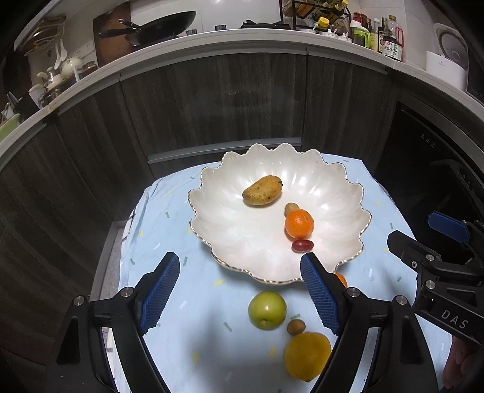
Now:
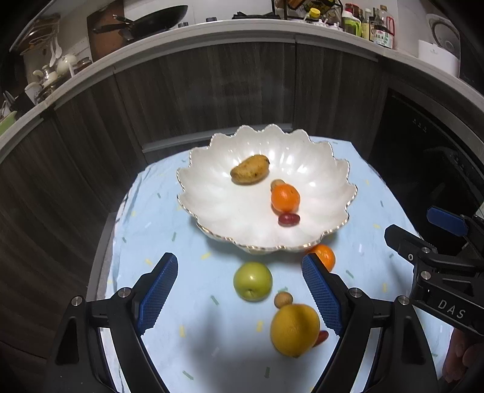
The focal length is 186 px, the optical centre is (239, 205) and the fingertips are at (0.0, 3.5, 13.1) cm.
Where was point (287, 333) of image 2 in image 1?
[299, 359]
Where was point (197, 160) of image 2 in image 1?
[209, 181]
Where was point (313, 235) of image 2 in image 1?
[327, 264]
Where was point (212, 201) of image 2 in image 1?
[224, 225]
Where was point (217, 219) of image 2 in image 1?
[229, 245]
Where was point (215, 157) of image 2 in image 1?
[227, 178]
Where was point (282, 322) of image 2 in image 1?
[296, 350]
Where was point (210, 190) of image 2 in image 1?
[222, 213]
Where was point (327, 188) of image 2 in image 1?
[340, 212]
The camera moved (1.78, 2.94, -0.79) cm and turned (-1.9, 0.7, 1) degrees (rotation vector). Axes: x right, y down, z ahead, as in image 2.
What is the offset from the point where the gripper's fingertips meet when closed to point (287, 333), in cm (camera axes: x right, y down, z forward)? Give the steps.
Match in image 1: (299, 359)
Lens distortion: too large to triangulate
Depth ≈ 14.6 cm
Right of the camera ≈ 4.6 cm
Down from the camera ≈ 12.4 cm
From the fingertips = (right, down, depth) - fingertips = (4.6, 12.4, 14.6) - (0.0, 3.5, 13.1) = (4.6, 8.9, 1.5) cm
Between the fingers? no
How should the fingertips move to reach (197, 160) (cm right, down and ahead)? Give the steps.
Match in image 1: (209, 181)
Lens distortion: too large to triangulate
Depth ≈ 32.6 cm
Right of the camera ≈ -7.7 cm
Down from the camera ≈ -8.3 cm
From the fingertips = (right, down, depth) - fingertips = (-7.7, -8.3, 32.6) - (0.0, 3.5, 13.1) = (-7.7, -11.8, 19.5) cm
Between the fingers? no
